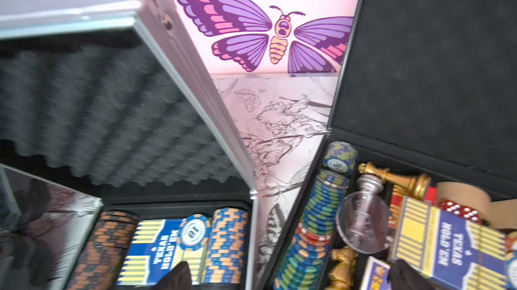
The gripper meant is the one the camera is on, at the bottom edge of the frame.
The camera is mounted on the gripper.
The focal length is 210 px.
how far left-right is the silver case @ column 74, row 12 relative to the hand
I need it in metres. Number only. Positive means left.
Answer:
0.088
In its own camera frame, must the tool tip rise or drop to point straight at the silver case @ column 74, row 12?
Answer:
up
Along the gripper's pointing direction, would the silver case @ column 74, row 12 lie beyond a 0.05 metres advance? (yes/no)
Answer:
No.
